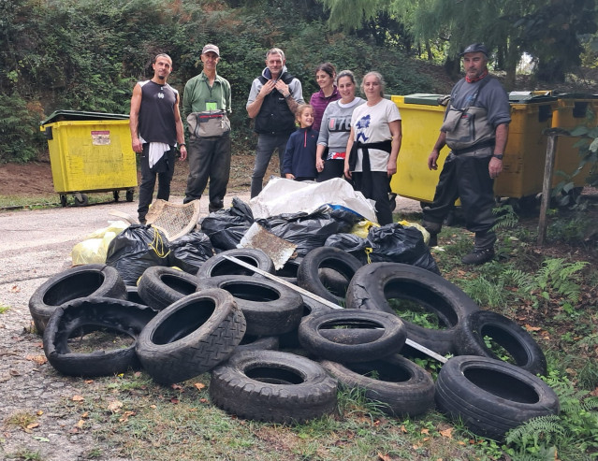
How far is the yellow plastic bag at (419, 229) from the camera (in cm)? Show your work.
Opposite edges: (399, 221), (429, 244)
True size ≈ 42.2 cm
Size in the image = sqrt((429 - 399)^2 + (244 - 221)^2) = 38 px
Focal length ≈ 670 px
Depth = focal length * true size / size in the image = 670 * 42.2 / 38 = 744.1 cm
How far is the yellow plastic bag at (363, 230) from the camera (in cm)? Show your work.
Opposite edges: (350, 233), (380, 226)
True size ≈ 33.0 cm
Size in the image = sqrt((380 - 350)^2 + (233 - 226)^2) = 31 px
Depth = focal length * true size / size in the image = 670 * 33.0 / 31 = 713.2 cm
